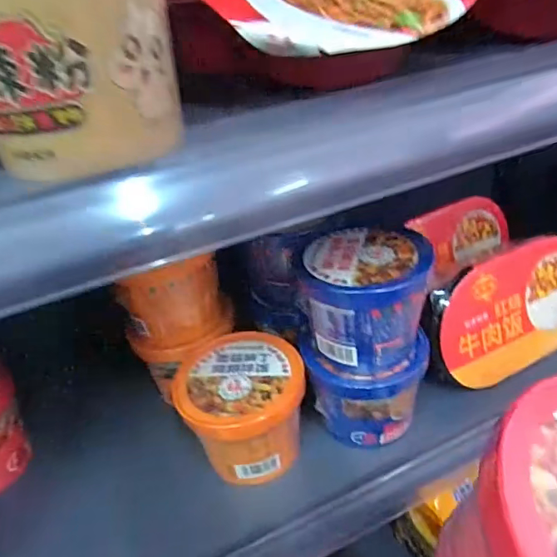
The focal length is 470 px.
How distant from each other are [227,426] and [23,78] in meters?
0.286

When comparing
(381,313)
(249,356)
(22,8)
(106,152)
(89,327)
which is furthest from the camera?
(89,327)

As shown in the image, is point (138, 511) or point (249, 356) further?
point (138, 511)

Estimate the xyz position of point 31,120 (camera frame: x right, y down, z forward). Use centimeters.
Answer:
(-10.4, -6.7, 19.8)

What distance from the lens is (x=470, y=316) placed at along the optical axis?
459 mm

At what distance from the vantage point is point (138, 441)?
0.524 metres

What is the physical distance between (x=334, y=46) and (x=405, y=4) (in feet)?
0.168

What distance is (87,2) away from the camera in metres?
0.181

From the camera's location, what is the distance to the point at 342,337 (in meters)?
0.381

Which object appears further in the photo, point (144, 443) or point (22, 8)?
point (144, 443)

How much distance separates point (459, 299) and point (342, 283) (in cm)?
15.8

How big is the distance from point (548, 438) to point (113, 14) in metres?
0.229

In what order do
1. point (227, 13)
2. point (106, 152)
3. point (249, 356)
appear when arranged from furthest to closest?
point (249, 356), point (227, 13), point (106, 152)

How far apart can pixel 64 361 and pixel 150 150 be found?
34.3 centimetres

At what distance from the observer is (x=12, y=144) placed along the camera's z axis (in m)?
0.206

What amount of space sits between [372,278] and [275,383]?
0.126 m

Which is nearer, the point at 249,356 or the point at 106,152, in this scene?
the point at 106,152

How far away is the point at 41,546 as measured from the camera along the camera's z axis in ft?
1.517

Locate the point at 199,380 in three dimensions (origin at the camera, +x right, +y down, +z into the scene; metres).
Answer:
(-0.070, 0.091, 0.420)

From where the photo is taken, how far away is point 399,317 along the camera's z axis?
0.370m

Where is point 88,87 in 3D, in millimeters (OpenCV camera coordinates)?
(-79, -79, 194)

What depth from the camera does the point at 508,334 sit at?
482mm

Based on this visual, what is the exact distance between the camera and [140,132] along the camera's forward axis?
0.714 feet
